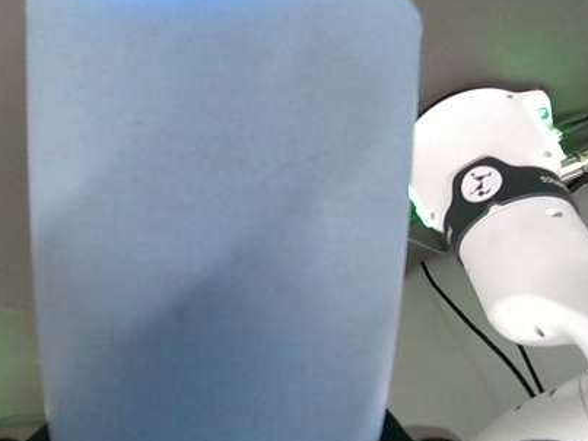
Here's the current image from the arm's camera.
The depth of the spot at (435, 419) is seventy-four centimetres.
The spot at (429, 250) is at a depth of seventy-eight centimetres.
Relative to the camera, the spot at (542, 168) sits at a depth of fifty-five centimetres.
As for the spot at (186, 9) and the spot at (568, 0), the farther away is the spot at (568, 0).
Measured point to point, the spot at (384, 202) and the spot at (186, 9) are four centimetres apart.
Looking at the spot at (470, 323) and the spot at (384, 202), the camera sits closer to the spot at (384, 202).
